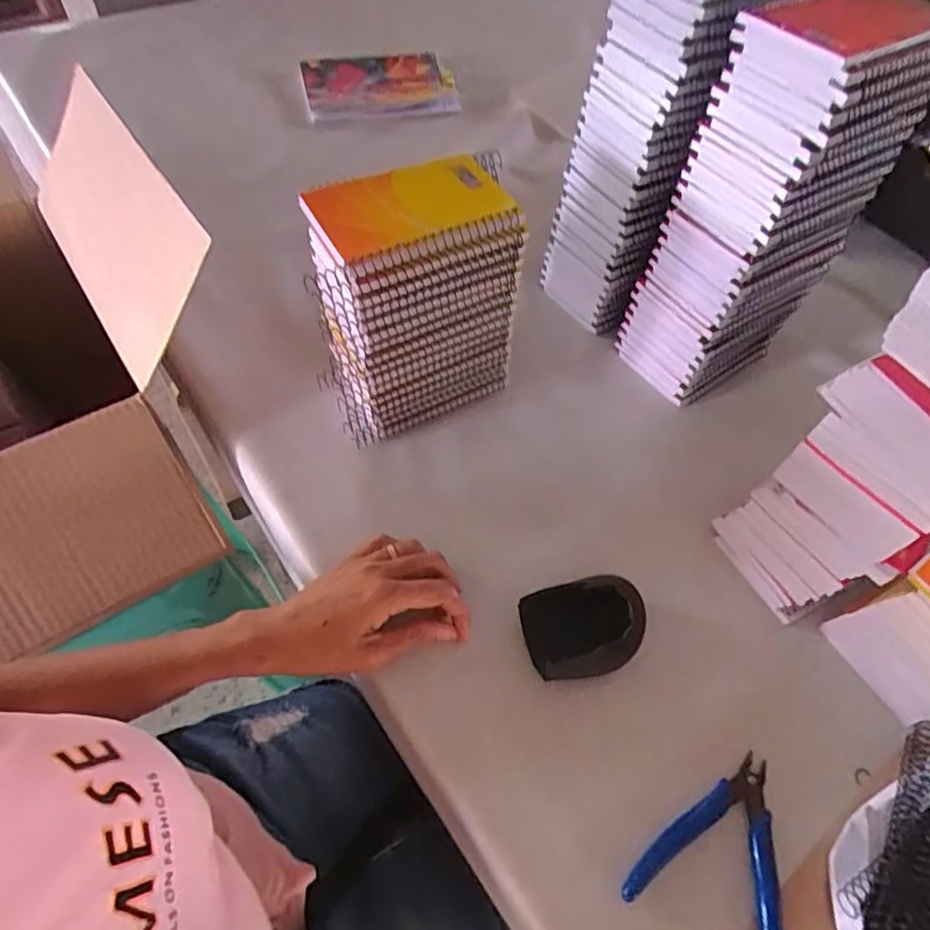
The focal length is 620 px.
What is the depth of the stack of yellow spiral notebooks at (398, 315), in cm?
48.4
